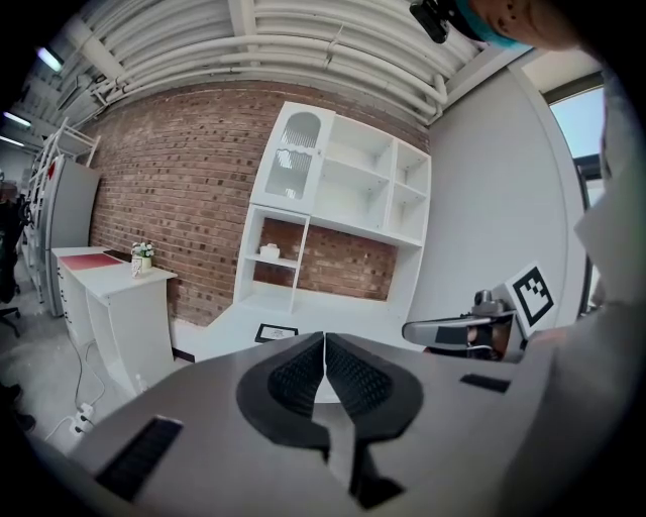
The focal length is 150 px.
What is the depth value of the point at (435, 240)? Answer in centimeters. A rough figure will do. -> 107 centimeters.
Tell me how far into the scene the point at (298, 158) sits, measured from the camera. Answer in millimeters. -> 688 millimeters.
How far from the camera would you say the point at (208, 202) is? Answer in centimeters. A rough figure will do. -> 90 centimeters.
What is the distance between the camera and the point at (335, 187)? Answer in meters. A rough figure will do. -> 0.98 meters.
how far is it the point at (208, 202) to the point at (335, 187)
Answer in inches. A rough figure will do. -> 36 inches.
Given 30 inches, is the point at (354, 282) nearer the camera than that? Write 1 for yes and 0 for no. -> 0
